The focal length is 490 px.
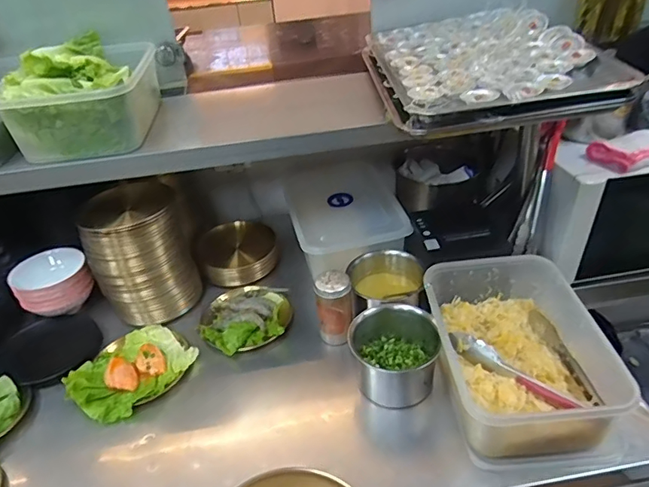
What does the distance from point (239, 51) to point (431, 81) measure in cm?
58.9

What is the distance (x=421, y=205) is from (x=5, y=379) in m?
0.844

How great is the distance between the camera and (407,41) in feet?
3.347

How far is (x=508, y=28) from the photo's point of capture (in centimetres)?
100.2

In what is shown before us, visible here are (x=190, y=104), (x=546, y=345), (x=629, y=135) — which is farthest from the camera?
(x=190, y=104)

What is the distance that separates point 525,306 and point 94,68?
0.801m

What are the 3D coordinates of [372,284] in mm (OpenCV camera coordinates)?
(87, 75, 895)

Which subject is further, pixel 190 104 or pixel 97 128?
pixel 190 104

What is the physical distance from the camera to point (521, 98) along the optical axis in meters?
0.696

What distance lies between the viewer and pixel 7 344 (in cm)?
92.2

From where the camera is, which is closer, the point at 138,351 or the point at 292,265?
the point at 138,351

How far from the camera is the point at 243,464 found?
678 mm

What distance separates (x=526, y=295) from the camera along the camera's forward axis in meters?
0.838

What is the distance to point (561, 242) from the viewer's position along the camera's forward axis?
1.040 metres

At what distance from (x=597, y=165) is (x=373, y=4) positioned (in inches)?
22.54

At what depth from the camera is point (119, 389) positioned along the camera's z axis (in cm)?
78.8

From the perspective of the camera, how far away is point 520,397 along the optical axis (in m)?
0.627

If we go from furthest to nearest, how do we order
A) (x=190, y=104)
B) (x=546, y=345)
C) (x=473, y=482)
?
(x=190, y=104), (x=546, y=345), (x=473, y=482)

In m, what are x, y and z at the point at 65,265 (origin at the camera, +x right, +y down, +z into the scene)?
(-0.507, 0.044, 0.970)

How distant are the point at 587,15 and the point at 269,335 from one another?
1092 millimetres

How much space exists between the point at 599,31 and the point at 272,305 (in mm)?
1049

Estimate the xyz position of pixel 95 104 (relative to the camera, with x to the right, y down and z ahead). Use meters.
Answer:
(-0.342, -0.207, 0.749)

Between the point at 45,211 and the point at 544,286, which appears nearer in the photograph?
the point at 544,286
